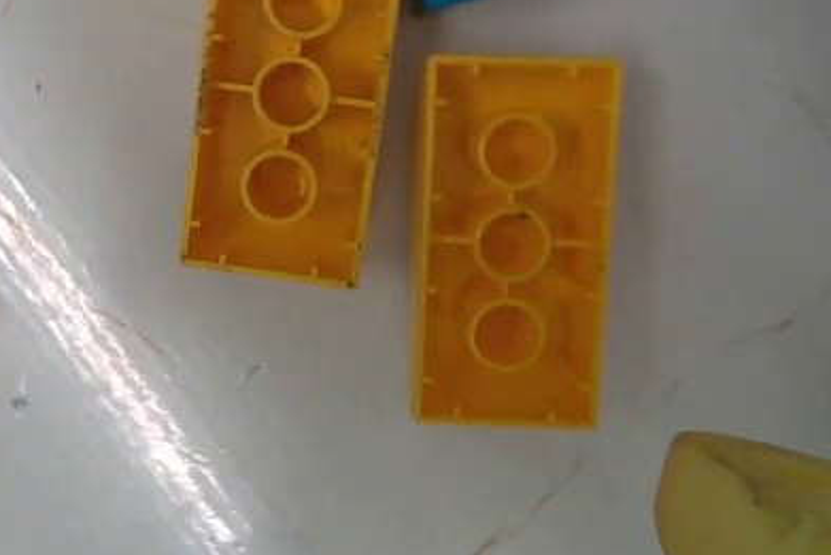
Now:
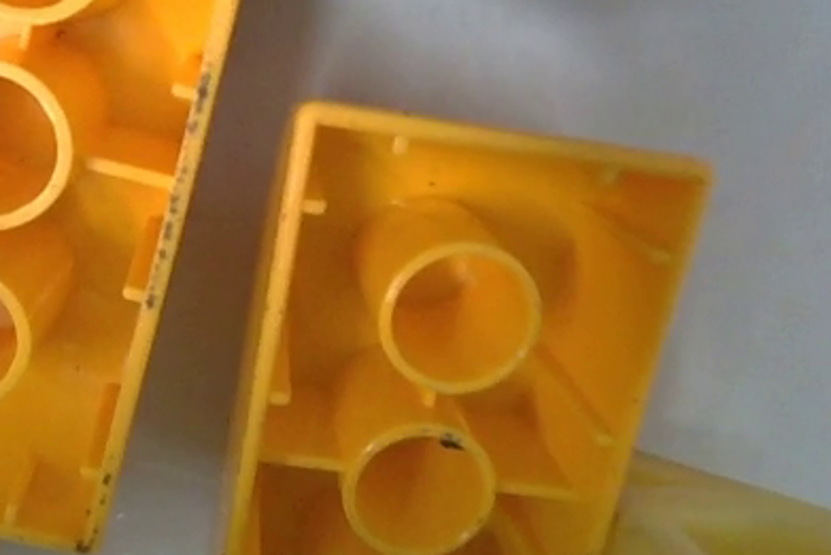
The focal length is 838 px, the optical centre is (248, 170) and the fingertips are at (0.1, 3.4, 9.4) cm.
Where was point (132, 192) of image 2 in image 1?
[349, 124]
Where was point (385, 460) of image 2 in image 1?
[492, 230]
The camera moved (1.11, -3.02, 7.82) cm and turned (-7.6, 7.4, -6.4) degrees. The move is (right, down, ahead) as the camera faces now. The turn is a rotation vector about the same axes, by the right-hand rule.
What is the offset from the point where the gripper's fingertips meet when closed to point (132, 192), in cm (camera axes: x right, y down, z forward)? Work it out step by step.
Same point in image 1: (349, 124)
Lens distortion: small
Corrected for the turn = (349, 124) rotated by (7.6, -7.4, 6.4) degrees = (252, 18)
Shift in y = 18 - 192 = -174 px
Pixels from centre = 18 - 170 = -152 px
Depth = (focal length * move down - pixels from centre * move ahead) / shift = (838 * (-3.02) - (-152) * 7.82) / (-174) = (-2530.76 - (-1188.64)) / (-174) = -1342.12 / (-174) = 7.7 cm
Right of the camera = (x - centre x) * depth / focal length = (132 - 248) * 7.7 / 838 = -1.1 cm
Down from the camera = (y - centre y) * depth / focal length = (192 - 170) * 7.7 / 838 = 0.2 cm
Offset = (right, down, depth) - fingertips = (-1.1, 0.2, 7.7) - (0.1, 3.4, 9.4) = (-1.2, -3.2, -1.7) cm
Between the fingers? no
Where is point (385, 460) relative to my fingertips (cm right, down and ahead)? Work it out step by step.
Same point in image 1: (492, 230)
Lens distortion: small
Corrected for the turn = (492, 230) rotated by (7.6, -7.4, 6.4) degrees = (376, 139)
Shift in y = 139 - 460 = -321 px
Pixels from centre = 139 - 170 = -31 px
Depth = (focal length * move down - pixels from centre * move ahead) / shift = (838 * (-3.02) - (-31) * 7.82) / (-321) = (-2530.76 - (-242.42)) / (-321) = -2288.34 / (-321) = 7.1 cm
Right of the camera = (x - centre x) * depth / focal length = (385 - 248) * 7.1 / 838 = 1.2 cm
Down from the camera = (y - centre y) * depth / focal length = (460 - 170) * 7.1 / 838 = 2.5 cm
Offset = (right, down, depth) - fingertips = (1.2, 2.5, 7.1) - (0.1, 3.4, 9.4) = (1.1, -0.9, -2.3) cm
Between the fingers? no
